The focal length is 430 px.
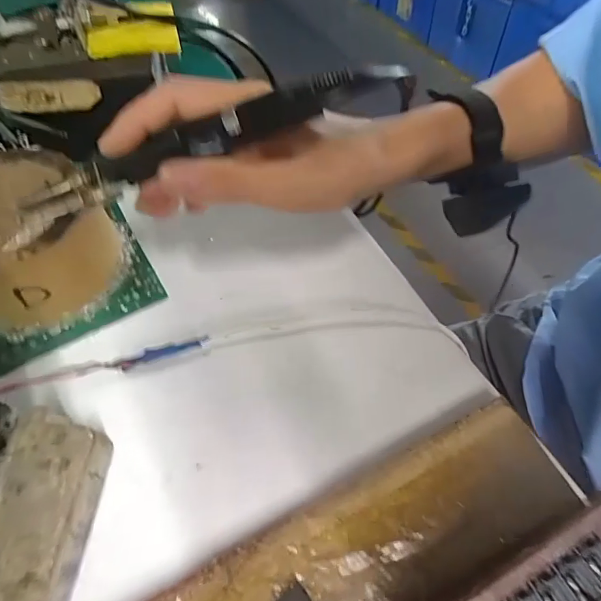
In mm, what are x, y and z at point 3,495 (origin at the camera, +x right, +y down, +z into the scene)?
(-130, 86, 207)

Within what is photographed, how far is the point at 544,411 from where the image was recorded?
329 millimetres

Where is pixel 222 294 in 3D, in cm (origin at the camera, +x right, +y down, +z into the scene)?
(-4.9, -0.4, 28.7)

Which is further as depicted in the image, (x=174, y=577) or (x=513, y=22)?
(x=513, y=22)

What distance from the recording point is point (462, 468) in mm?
206

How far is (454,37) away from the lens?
1.95 meters

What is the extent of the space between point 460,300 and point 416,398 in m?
1.10

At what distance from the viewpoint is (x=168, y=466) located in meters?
0.24

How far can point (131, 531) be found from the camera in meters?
0.22

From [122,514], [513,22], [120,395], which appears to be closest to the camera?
[122,514]

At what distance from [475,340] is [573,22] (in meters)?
0.29

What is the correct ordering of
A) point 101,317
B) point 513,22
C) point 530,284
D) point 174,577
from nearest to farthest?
point 174,577, point 101,317, point 530,284, point 513,22

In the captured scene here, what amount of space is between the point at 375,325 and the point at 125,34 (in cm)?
28.5

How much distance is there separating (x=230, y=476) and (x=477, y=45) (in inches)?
88.34

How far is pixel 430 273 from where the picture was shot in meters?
1.28

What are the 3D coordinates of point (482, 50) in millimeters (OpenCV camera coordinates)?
(838, -1142, 1842)

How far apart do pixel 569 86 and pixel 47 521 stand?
38.2cm

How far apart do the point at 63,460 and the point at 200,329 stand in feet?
0.31

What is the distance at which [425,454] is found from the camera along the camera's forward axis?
21.3cm

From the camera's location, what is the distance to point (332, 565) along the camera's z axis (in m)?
0.19

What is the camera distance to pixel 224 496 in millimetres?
225

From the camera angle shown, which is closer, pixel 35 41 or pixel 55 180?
pixel 55 180

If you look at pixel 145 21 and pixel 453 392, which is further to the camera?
pixel 145 21
